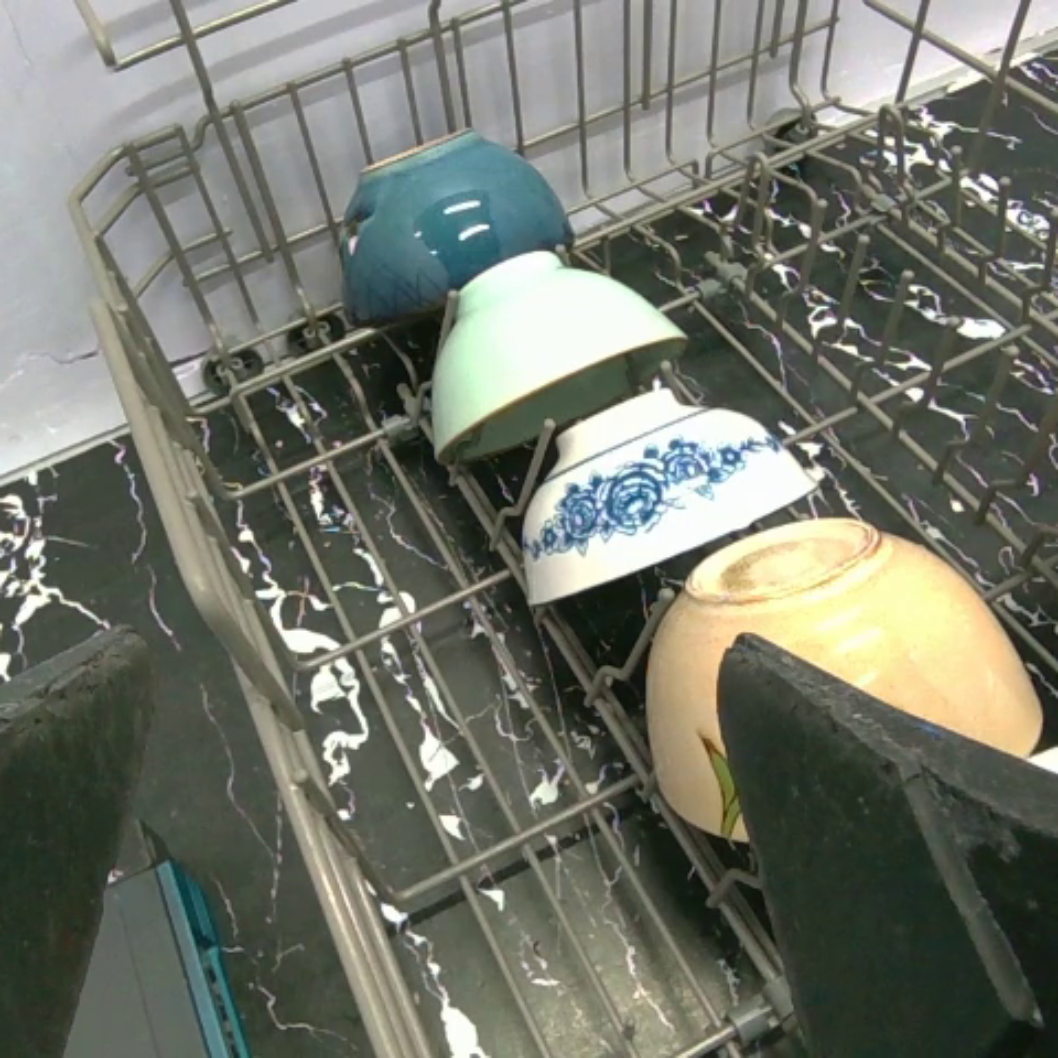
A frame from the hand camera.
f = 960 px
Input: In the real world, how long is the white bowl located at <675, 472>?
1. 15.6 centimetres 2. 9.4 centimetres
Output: 2. 9.4 centimetres
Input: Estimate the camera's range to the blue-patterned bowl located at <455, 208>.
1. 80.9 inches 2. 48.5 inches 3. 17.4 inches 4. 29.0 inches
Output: 3. 17.4 inches
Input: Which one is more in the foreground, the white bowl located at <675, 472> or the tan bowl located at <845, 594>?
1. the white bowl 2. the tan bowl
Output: 2. the tan bowl
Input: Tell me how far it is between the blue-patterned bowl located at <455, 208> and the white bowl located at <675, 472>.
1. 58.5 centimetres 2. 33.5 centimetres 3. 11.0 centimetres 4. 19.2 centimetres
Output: 4. 19.2 centimetres
